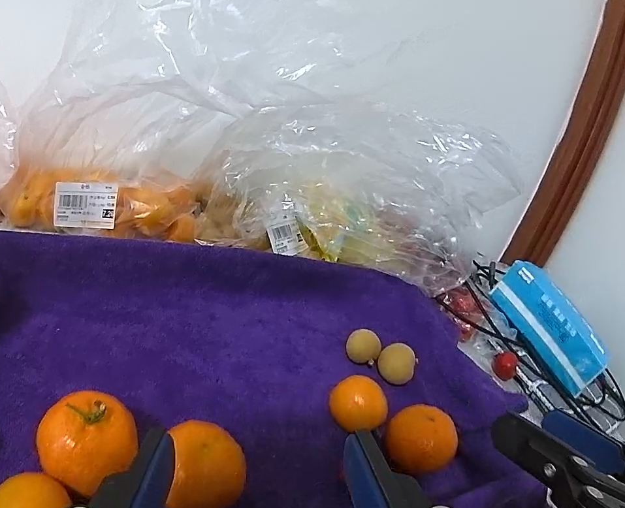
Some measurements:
how about point (499, 150), is it farther than 0.4 metres from the camera
Answer in JSON. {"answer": false}
For this image, determine the depth of point (194, 123). I need it in m. Roughly is fine. Answer in JSON. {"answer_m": 0.27}
From the camera's point of view, which is nearer: point (330, 204) or point (358, 6)? Answer in JSON. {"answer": "point (330, 204)"}
